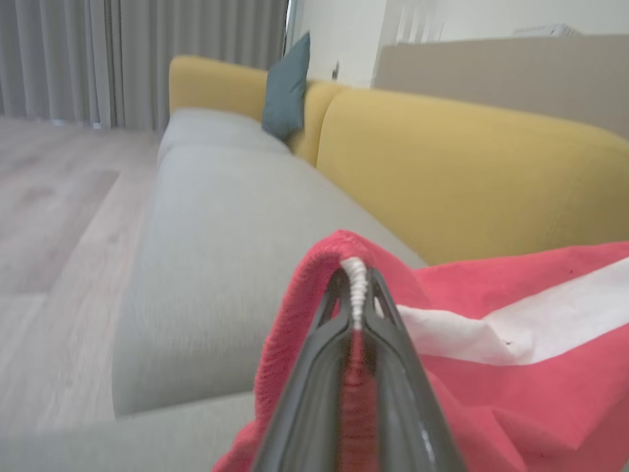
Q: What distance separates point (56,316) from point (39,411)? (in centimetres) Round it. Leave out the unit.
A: 30
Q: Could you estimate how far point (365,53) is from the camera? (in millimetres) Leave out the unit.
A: 1716
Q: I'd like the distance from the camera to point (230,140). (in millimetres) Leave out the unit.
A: 1477
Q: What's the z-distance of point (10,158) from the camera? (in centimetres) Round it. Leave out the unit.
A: 191
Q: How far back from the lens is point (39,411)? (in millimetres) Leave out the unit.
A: 634
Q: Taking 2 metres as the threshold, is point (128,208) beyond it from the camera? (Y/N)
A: N
